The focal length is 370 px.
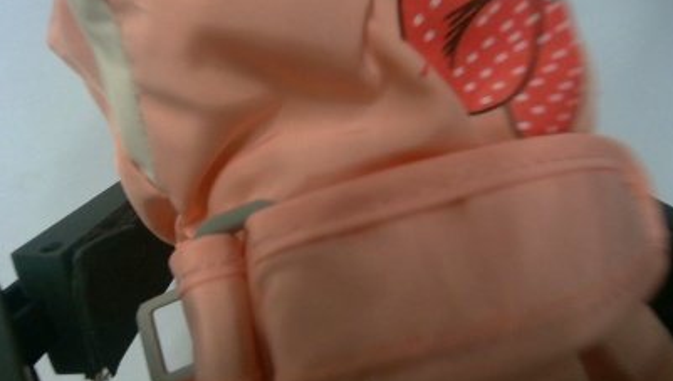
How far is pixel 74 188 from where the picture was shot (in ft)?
0.44

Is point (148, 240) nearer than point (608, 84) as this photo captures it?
Yes

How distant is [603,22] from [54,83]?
0.710 ft

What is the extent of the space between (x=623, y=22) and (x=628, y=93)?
30 mm

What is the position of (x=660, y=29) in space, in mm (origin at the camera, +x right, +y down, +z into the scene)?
(128, -64, 140)

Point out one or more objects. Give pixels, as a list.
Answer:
- cuff (455,264)

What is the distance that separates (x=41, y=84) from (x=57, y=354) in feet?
0.41

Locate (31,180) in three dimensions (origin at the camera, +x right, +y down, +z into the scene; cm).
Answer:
(-11.2, -0.4, 13.5)

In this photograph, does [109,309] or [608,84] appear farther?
[608,84]

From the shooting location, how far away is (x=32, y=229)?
131mm

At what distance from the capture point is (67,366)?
2.50 inches

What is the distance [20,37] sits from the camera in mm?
145

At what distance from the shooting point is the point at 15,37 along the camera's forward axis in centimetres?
14.5

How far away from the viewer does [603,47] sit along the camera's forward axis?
139 millimetres

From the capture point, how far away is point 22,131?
13.8 cm

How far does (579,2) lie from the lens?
14.2 cm
